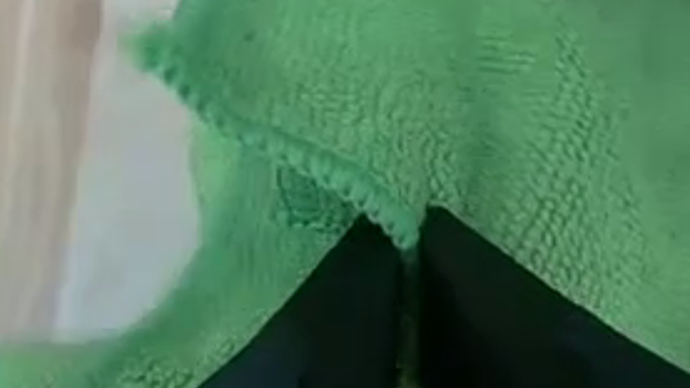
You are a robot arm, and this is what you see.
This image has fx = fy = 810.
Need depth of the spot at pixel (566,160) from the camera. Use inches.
5.2 in
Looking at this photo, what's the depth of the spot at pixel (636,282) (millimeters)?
129 mm
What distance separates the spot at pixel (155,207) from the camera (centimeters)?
15.5 cm
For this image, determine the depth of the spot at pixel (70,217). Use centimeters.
15.5 cm
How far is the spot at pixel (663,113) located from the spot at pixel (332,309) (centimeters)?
8.4 cm
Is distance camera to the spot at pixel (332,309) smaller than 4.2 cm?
no
